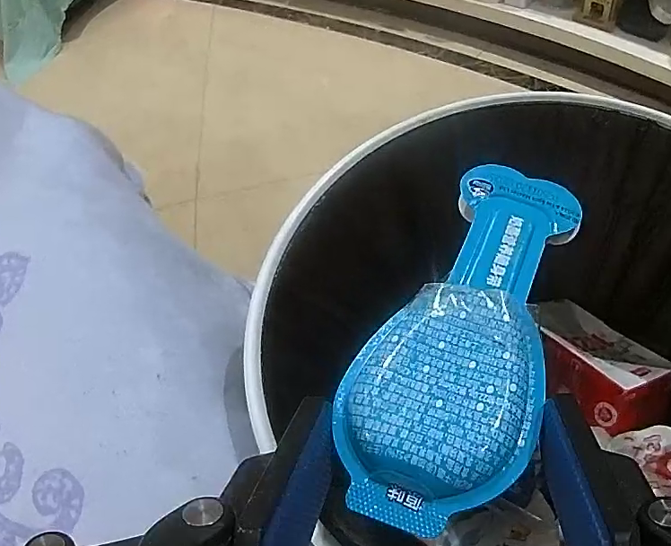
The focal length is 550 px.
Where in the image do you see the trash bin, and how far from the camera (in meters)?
(271, 359), 0.157 meters

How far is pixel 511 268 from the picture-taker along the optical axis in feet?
0.434

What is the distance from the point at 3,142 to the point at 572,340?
0.338 m

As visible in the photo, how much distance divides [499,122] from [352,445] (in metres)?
0.145

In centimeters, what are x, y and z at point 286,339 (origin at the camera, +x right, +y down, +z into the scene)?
(-1.5, 2.0, 16.9)

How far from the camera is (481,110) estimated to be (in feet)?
0.656

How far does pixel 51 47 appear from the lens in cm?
140.1

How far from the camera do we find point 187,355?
0.584ft

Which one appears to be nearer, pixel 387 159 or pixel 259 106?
pixel 387 159

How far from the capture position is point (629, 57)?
0.874 m

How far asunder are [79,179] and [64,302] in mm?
78

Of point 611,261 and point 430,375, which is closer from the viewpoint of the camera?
point 430,375

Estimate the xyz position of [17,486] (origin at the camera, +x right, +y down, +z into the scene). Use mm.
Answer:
(-111, 70, 156)

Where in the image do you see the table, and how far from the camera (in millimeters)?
(39, 359), 185 millimeters

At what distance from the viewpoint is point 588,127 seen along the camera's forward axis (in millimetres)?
198

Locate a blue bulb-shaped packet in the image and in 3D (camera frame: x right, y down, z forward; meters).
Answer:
(442,377), at (0.022, 0.021, 0.110)

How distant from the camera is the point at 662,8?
87.6 cm

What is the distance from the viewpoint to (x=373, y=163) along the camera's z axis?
197 millimetres

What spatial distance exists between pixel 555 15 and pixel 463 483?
3.604 feet

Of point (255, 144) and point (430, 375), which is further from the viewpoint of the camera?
point (255, 144)
